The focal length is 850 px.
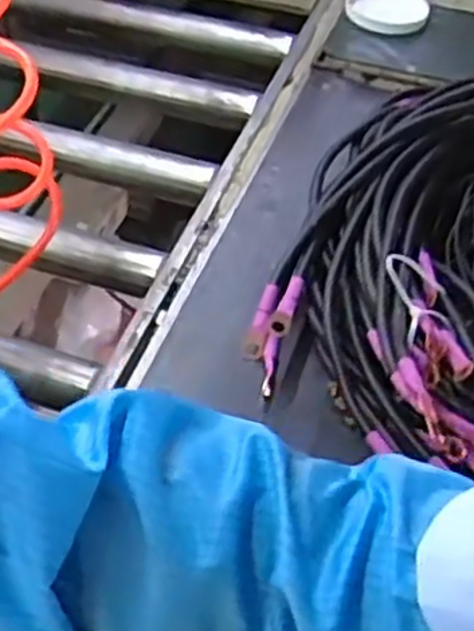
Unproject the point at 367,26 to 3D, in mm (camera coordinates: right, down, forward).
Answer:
(155, -347, 1032)

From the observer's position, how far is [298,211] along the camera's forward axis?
809mm

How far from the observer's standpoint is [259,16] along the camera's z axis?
3.729 feet

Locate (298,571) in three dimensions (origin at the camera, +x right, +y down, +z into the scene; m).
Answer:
(0.024, 0.101, 0.335)

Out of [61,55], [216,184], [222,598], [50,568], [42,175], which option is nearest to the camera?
[50,568]

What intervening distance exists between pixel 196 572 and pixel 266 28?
0.895m

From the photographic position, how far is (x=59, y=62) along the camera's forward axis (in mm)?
1008

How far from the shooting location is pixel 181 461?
1.180 ft

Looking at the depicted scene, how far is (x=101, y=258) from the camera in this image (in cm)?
80.0

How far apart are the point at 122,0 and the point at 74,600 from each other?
0.961 meters

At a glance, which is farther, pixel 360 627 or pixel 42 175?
pixel 42 175

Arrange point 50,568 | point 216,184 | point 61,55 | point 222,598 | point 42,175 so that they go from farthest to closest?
point 61,55 → point 216,184 → point 42,175 → point 222,598 → point 50,568

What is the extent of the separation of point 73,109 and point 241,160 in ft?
0.933

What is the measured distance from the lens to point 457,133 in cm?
74.4

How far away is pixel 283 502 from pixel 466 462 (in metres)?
0.294

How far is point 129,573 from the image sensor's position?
33.4 cm

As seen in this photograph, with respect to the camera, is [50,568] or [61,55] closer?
[50,568]

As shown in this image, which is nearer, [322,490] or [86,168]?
[322,490]

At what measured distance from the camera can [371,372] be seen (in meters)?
0.666

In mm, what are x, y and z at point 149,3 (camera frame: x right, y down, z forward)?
(-120, -426, 1155)

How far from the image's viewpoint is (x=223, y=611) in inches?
13.37

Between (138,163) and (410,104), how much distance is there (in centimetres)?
29.3

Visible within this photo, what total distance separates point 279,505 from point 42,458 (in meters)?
0.101
